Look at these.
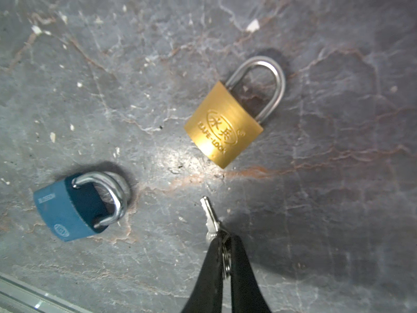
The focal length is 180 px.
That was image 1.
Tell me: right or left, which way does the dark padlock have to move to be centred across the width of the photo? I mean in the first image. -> Right.
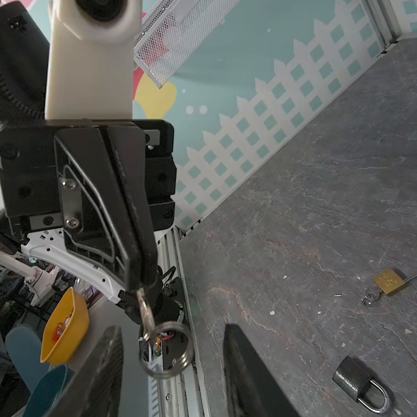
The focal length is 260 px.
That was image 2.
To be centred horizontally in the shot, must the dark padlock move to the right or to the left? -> Left.
